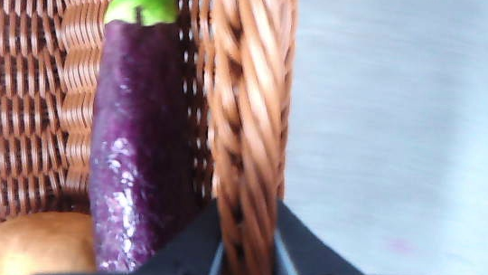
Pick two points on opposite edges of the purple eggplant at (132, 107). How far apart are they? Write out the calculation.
Physical size ≈ 3.6 cm
Edges: (94, 112), (186, 102)
Size in the image = √((186 - 94)² + (112 - 102)²) = 93 px
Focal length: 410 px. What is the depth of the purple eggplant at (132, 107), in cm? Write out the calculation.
Depth = focal length × physical size / size in the image = 410 × 3.6 / 93 = 15.9 cm
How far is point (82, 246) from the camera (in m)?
0.174
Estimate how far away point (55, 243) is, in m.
0.175
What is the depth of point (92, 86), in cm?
21.3
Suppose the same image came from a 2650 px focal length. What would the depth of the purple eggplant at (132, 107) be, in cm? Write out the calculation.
Depth = focal length × physical size / size in the image = 2650 × 3.6 / 93 = 102.6 cm
